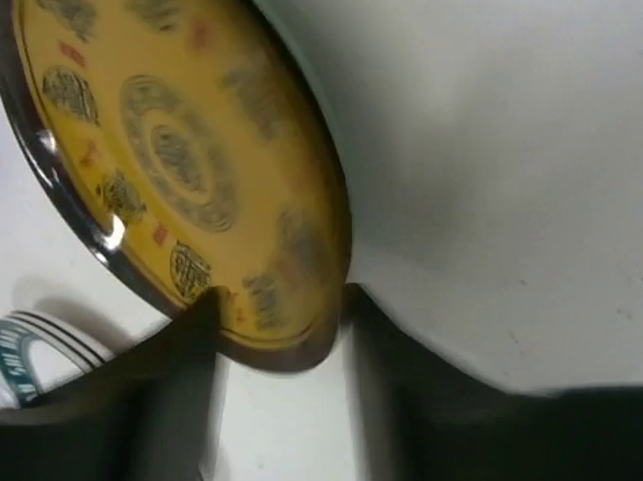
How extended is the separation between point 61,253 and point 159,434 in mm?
231

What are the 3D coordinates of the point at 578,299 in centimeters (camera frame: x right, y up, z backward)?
(6.5, -1.5, -13.7)

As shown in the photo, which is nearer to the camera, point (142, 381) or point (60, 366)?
point (142, 381)

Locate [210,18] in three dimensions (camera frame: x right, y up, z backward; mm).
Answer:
(-26, 51, -122)

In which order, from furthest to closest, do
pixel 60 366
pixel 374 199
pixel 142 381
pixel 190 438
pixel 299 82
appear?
pixel 60 366, pixel 374 199, pixel 299 82, pixel 190 438, pixel 142 381

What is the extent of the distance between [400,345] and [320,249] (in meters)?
0.052

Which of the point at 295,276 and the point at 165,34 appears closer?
the point at 165,34

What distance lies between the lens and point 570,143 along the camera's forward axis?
11.7cm

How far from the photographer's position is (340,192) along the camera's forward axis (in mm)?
138

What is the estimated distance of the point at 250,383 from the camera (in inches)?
9.91

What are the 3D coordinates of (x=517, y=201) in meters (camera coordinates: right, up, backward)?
(0.047, 0.009, -0.131)

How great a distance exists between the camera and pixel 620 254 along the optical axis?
125 mm

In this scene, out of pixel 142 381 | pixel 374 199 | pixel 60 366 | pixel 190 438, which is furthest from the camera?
pixel 60 366

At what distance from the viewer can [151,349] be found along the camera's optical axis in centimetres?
9.6

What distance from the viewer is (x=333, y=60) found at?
5.32 inches

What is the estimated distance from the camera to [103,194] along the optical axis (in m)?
0.196

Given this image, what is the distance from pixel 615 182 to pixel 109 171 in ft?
0.510

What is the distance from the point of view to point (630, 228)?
120mm

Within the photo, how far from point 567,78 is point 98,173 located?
0.504 feet

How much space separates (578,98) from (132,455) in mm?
105

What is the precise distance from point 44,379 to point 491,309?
33.3cm

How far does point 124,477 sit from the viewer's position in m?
0.069
